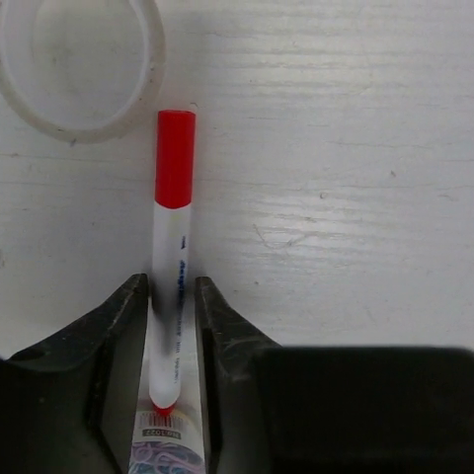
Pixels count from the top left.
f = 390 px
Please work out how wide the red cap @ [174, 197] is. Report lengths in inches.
0.5in

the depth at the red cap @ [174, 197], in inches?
5.1in

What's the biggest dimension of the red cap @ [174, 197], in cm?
3.2cm

